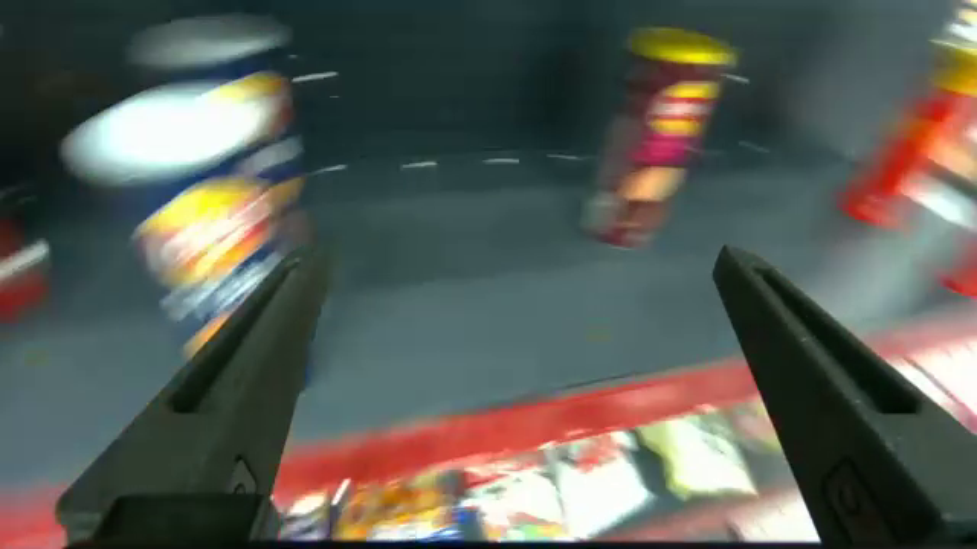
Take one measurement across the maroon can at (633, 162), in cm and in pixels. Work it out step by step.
True size ≈ 20.8 cm
Edge pixels: (600, 238), (691, 31)
Apparent size = √((691 − 600)² + (238 − 31)²) = 226 px
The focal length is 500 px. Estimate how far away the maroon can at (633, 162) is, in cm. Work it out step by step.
Distance = focal length × true size ÷ apparent size = 500 × 20.8 ÷ 226 = 46.0 cm
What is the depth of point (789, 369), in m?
0.10
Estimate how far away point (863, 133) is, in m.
0.73
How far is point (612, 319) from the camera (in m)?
0.46
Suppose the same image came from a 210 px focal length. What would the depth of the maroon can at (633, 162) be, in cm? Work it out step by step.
Distance = focal length × true size ÷ apparent size = 210 × 20.8 ÷ 226 = 19.3 cm
